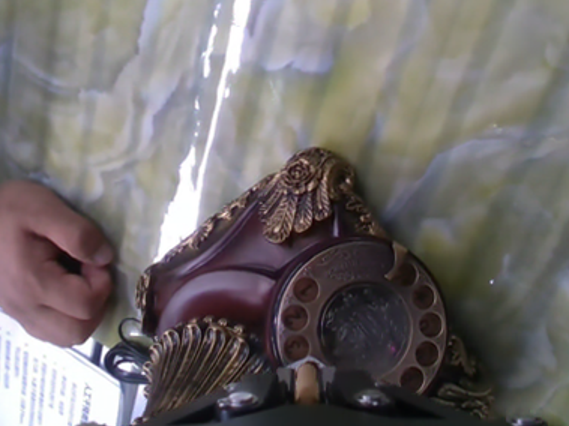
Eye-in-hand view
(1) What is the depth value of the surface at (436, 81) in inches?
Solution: 13.5
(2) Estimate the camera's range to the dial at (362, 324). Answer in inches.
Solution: 12.3
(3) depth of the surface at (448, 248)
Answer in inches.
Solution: 14.6
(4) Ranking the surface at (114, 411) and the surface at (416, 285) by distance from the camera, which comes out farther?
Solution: surface at (114, 411)
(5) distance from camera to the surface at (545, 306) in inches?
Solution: 13.9
